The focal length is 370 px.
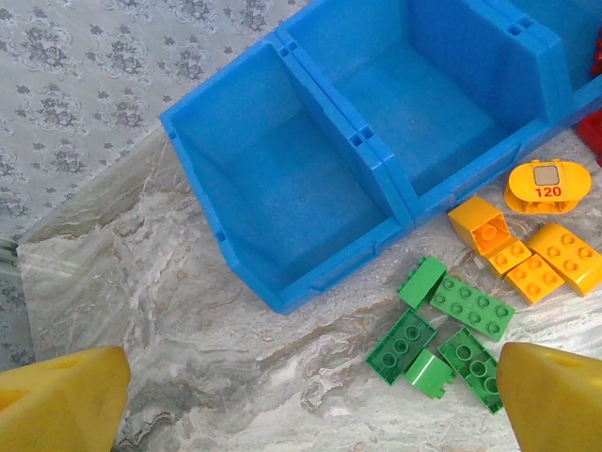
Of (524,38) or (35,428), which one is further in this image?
(524,38)

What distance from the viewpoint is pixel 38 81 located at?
0.446 meters

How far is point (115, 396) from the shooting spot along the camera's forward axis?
0.289ft

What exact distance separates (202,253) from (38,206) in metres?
0.326

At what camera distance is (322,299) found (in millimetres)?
388

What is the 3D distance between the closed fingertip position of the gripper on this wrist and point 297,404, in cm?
30.4

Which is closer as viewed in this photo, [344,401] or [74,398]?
[74,398]

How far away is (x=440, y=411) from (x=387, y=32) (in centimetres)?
41.6

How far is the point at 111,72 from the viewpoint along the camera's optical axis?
48.2 centimetres

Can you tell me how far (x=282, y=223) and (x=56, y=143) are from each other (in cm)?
35.5

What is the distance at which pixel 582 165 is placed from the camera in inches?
13.72

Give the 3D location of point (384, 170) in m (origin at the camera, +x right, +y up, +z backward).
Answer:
(0.063, 0.045, -0.298)

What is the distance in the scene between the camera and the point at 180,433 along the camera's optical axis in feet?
1.280

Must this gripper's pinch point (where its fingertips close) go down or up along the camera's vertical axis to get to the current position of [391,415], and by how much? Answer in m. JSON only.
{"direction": "down", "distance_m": 0.136}

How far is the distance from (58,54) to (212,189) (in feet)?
0.889

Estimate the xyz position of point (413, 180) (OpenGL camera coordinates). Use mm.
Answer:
(116, 50, -396)

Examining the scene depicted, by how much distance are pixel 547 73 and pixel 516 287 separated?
178 millimetres

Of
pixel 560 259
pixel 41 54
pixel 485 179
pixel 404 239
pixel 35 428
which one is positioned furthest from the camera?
pixel 41 54

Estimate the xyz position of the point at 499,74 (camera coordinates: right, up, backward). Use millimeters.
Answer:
(180, 141, -340)

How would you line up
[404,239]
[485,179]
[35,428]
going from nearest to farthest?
1. [35,428]
2. [485,179]
3. [404,239]

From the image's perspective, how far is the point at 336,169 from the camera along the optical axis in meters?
0.431

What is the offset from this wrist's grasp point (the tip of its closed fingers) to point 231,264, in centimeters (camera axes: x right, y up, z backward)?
(-6.3, 0.4, -21.4)

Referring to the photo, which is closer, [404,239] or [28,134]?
[404,239]

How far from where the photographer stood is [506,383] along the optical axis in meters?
0.089

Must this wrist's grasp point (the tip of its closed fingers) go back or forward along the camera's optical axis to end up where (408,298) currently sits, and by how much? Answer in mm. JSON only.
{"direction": "forward", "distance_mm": 238}

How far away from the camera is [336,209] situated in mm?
414

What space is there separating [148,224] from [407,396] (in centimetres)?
38.3
